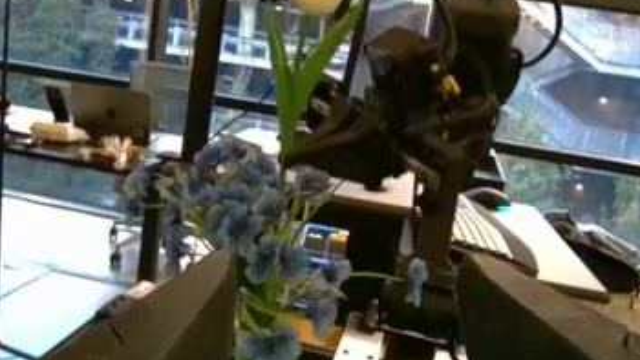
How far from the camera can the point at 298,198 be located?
1.444ft

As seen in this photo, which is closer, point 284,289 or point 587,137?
point 284,289

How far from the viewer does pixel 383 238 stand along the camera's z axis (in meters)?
1.008

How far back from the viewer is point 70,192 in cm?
348.0

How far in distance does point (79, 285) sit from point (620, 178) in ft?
9.665

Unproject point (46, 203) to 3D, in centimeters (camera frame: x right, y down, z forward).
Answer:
(-168.2, 14.6, 356.1)

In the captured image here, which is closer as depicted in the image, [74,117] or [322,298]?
[322,298]

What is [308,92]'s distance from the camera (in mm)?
474

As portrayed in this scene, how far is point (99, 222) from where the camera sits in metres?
3.581

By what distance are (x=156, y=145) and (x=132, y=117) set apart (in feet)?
0.447

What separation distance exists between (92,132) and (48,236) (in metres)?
1.289

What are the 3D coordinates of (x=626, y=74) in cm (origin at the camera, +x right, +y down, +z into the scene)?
(166.8, -58.0, 328.2)

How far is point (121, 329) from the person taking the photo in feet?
0.233

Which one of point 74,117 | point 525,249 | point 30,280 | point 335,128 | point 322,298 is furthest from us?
point 30,280

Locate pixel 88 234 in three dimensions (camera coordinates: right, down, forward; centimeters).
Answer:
(-135.0, 31.9, 339.1)

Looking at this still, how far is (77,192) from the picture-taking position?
136.81 inches

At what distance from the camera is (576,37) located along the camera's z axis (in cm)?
328.2

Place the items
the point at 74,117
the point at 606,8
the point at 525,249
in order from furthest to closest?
the point at 606,8 → the point at 74,117 → the point at 525,249

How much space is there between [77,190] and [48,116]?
3.668 ft

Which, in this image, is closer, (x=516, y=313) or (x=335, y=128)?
(x=516, y=313)

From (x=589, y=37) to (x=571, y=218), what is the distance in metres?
1.014

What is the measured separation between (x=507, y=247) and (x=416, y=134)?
0.670 metres

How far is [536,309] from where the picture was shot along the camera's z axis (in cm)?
8.0
